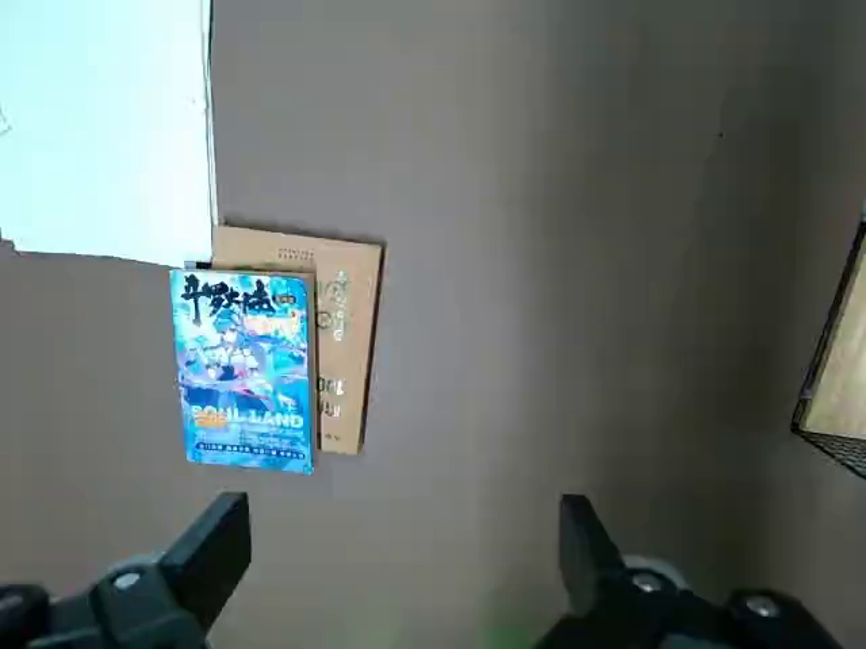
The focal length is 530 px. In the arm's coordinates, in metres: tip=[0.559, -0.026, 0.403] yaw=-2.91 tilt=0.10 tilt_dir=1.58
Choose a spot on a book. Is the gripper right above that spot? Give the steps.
Book: pixel (245, 367)
Spot straight below the gripper: (442, 295)
Error right in the picture: about -0.201 m
Error up in the picture: about -0.070 m
Picture right, in the arm's axes = (cos(yaw), sin(yaw)) = (cos(-2.91), sin(-2.91)) = (-0.973, -0.230)
Picture up, in the arm's axes = (-sin(yaw), cos(yaw)) = (0.230, -0.973)
Move = error right * picture right + error up * picture up = -0.201 * (-0.973, -0.230) + (-0.070) * (0.230, -0.973) = (0.179, 0.114) m
Goal = tip + move = (0.559, -0.026) + (0.179, 0.114) = (0.738, 0.088) m
Distance to move = sqrt(0.179^2 + 0.114^2) = 0.212 m
Lined up (within 0.02 m)? 0.212 >= 0.02, so no
